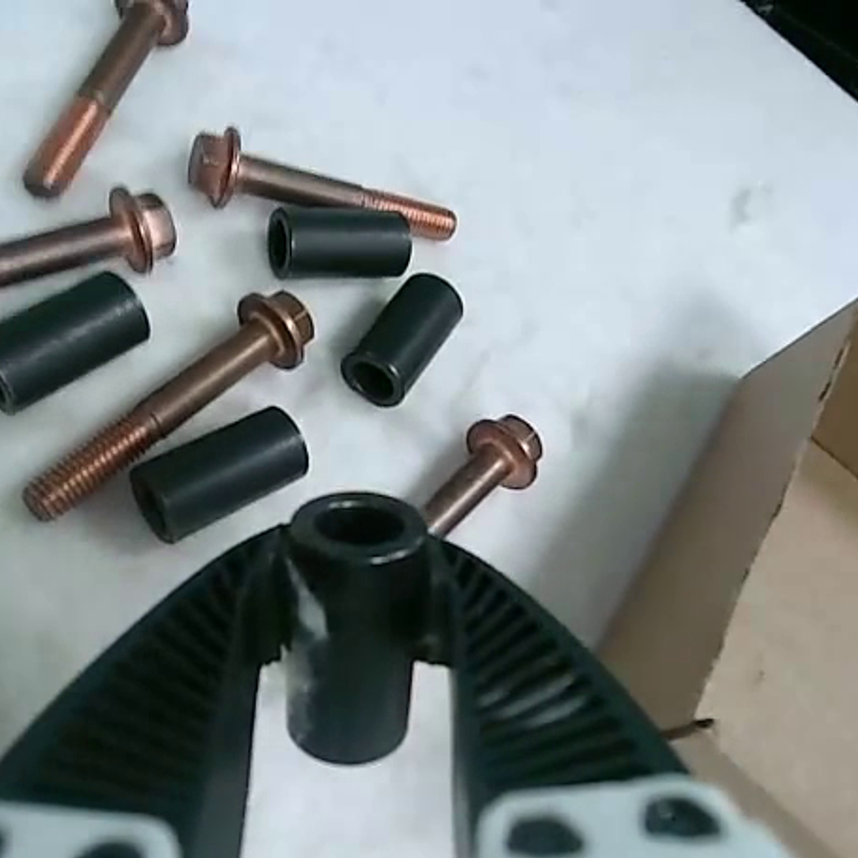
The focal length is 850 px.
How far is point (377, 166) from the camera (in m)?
0.27
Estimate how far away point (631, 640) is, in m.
0.21
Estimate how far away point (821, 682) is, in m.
0.23
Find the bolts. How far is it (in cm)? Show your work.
Pixel: (174, 403)
Endpoints: (47, 520), (301, 305)
Apparent size = sqrt((301 - 47)^2 + (520 - 305)^2) = 333 px
Actual size: about 7.5 cm
Depth = focal length * actual size / apparent size = 850 * 7.5 / 333 = 19.1 cm
